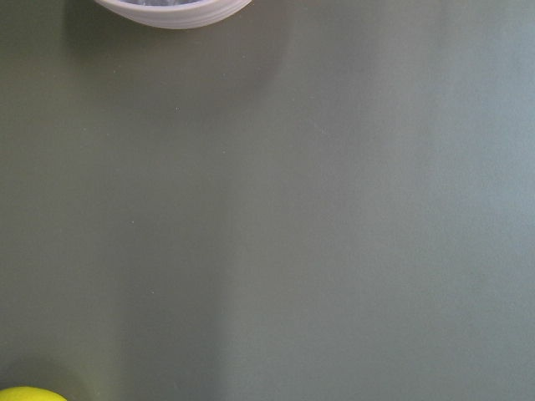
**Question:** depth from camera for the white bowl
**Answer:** About 0.268m

